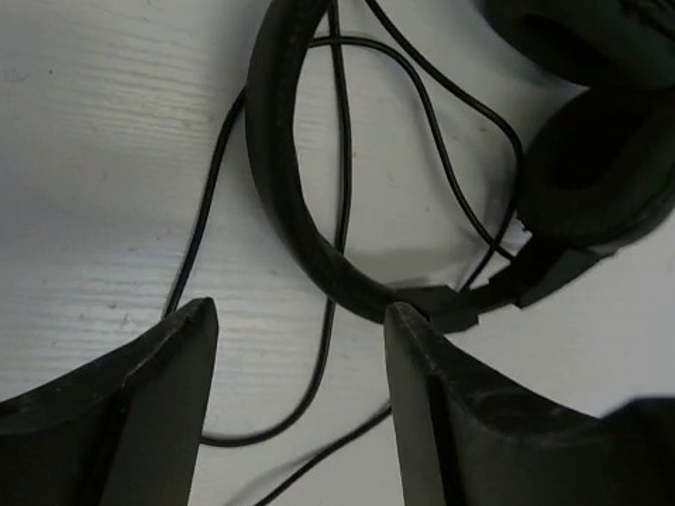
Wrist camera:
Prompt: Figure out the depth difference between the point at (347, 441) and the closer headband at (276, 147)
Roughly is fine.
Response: Around 9 centimeters

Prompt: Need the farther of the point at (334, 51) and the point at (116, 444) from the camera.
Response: The point at (334, 51)

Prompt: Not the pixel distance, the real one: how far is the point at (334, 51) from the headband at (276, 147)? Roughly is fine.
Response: Around 6 centimeters

